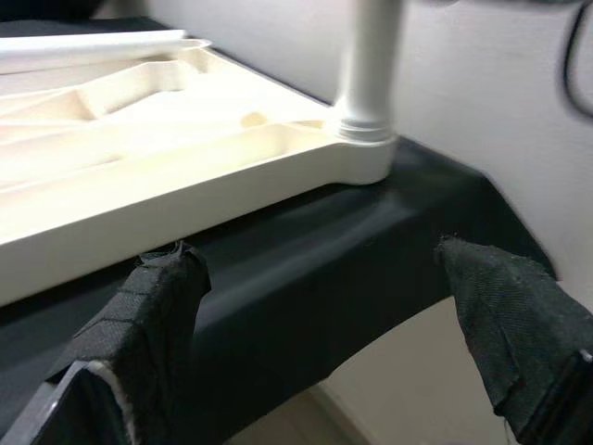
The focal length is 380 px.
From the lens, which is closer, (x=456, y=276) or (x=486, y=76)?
(x=456, y=276)

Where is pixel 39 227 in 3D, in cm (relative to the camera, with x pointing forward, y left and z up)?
(18.0, 12.5, -0.3)

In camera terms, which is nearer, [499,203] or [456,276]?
[456,276]

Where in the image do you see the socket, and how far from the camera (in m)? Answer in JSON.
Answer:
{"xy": [360, 139], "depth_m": 0.283}

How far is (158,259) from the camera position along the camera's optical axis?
87 millimetres

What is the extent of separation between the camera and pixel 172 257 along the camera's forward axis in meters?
0.09

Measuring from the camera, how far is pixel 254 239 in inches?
9.23

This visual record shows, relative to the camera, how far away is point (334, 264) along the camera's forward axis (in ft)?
0.76

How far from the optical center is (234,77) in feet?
1.42

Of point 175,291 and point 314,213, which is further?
point 314,213

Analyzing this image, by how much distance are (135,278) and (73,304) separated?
13.8 cm

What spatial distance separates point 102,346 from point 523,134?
14.49 inches

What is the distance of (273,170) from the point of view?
0.819 feet

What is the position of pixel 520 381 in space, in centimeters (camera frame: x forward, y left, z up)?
(6.9, -4.2, -3.0)

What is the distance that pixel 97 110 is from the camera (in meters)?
0.36

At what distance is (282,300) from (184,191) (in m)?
0.08

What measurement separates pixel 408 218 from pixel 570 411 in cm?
21.2

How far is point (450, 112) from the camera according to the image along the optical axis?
376 millimetres
